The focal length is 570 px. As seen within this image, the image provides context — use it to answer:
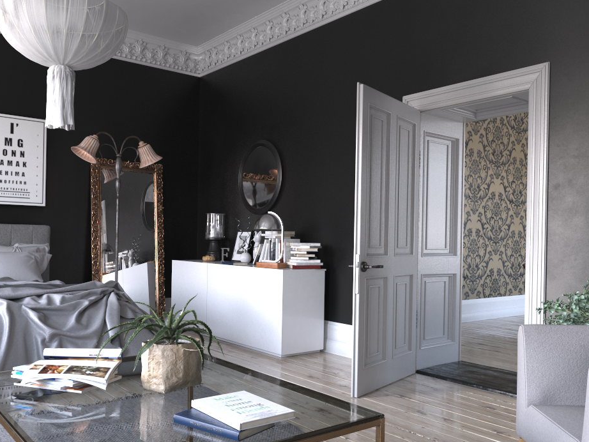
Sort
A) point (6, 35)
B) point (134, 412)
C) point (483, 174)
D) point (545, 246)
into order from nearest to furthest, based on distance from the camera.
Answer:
1. point (134, 412)
2. point (6, 35)
3. point (545, 246)
4. point (483, 174)

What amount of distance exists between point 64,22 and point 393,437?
311 cm

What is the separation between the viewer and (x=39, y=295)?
15.4ft

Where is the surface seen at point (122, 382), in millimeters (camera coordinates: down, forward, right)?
(685, 2380, -728)

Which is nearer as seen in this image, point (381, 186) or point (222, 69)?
point (381, 186)

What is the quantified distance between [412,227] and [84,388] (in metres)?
3.45

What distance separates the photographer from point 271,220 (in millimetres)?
5831

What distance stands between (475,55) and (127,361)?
365 centimetres

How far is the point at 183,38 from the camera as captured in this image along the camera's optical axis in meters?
7.83

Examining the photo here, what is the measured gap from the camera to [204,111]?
8.23 metres

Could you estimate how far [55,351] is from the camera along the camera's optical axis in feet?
7.77

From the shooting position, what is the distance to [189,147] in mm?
8224

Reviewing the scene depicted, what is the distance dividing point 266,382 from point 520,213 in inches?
317

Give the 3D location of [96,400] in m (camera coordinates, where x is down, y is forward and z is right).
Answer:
(0.68, 2.12, -0.75)

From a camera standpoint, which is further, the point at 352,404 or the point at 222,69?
the point at 222,69

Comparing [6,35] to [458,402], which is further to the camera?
[458,402]

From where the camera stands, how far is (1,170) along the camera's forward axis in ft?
21.8

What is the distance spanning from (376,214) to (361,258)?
0.44 meters

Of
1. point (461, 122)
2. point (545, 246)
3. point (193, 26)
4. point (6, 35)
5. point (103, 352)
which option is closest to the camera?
point (103, 352)

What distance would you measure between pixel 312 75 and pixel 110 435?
17.1ft

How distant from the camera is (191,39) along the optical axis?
790 cm

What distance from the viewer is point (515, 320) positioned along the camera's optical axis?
28.3 feet

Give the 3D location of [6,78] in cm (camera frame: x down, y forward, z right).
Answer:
(-167, 674, -339)
